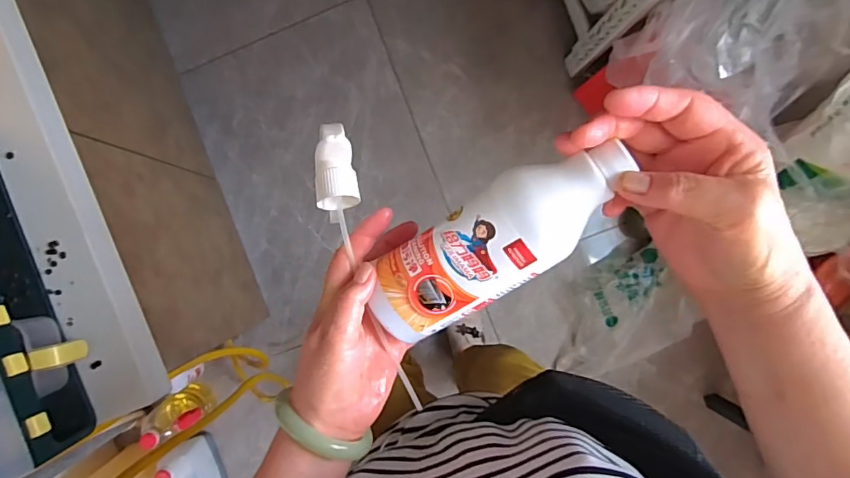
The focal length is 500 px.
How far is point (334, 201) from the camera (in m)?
0.358
